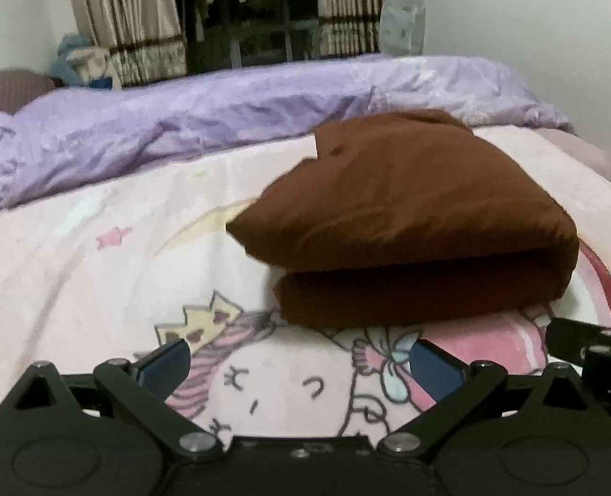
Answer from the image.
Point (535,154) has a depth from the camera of 57.8 cm.
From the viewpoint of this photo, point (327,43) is 229.7 cm away.
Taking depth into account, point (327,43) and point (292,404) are 266.7 cm apart.
